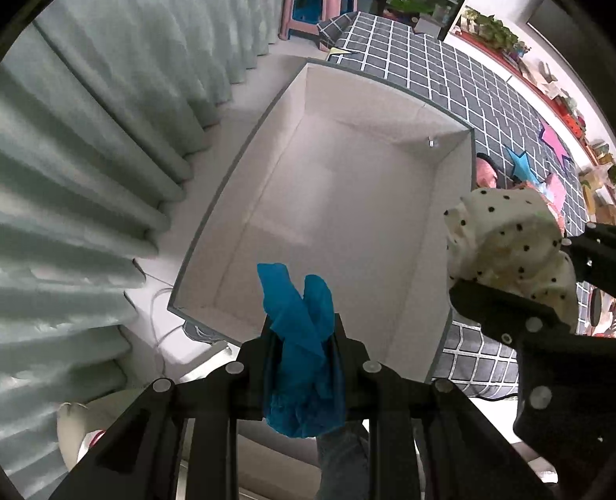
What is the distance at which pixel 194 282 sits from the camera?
17.5 centimetres

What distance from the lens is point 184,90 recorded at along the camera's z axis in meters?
0.60

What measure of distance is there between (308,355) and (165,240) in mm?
919

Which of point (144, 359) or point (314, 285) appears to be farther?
point (144, 359)

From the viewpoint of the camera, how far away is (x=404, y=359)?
0.652 feet

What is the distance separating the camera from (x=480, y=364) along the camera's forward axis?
24.1 centimetres

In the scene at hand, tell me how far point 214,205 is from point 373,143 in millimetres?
228

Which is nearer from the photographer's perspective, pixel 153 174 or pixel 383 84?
pixel 383 84

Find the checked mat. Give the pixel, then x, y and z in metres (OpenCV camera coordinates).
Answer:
(457, 82), at (0.320, -0.361, 0.349)

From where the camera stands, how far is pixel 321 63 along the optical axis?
20.8 centimetres

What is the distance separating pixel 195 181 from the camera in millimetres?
864

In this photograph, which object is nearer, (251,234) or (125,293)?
(251,234)

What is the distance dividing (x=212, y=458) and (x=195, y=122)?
948 millimetres

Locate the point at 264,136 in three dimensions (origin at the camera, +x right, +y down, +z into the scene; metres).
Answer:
(-0.040, -0.105, 0.203)

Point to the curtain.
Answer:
[91,157]

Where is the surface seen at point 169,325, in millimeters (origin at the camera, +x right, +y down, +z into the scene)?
(-517, 279, 769)

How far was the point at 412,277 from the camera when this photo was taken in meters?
0.26

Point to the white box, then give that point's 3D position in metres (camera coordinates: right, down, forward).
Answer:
(244, 162), at (-0.052, -0.073, 0.186)

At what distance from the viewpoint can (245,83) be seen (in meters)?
0.96

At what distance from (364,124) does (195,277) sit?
271mm
